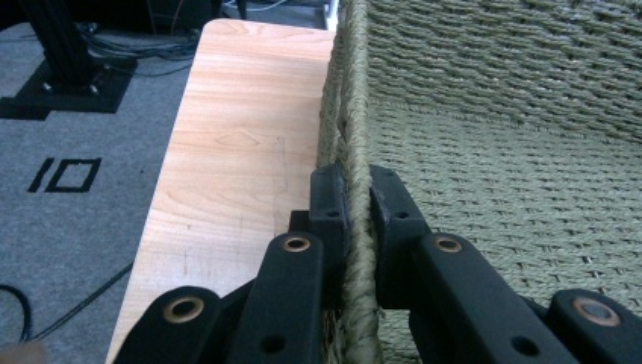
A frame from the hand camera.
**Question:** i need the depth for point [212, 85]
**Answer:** About 276 mm.

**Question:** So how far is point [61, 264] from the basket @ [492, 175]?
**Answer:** 925 mm or so.

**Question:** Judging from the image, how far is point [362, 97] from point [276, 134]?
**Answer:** Roughly 139 mm in a straight line.

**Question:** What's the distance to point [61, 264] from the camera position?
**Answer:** I'd say 765 mm.

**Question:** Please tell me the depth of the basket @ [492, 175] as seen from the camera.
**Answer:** I'd say 249 mm.

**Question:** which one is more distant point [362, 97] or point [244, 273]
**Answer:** Point [244, 273], it's more distant.

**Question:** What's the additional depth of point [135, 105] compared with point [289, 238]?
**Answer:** Point [135, 105] is farther by 1050 mm.

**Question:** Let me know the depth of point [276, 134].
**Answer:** That's 252 mm.

